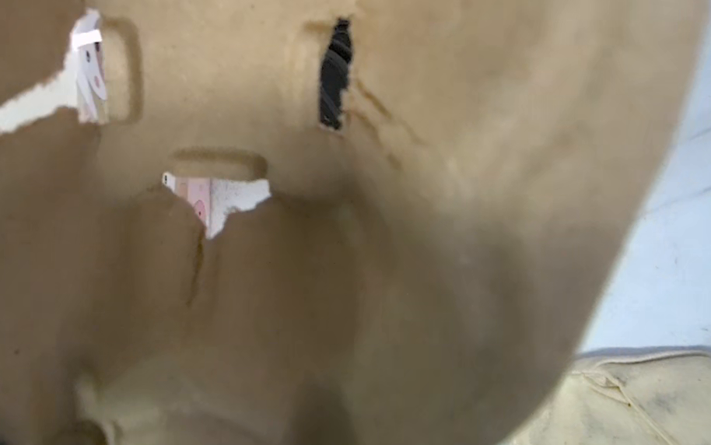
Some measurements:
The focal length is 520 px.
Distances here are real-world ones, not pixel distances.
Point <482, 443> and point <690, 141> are 17 inches apart.
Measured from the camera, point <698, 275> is 17 inches away.
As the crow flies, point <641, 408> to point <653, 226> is 4 inches.
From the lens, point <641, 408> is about 16 inches away.
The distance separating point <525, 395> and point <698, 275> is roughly 16 inches.
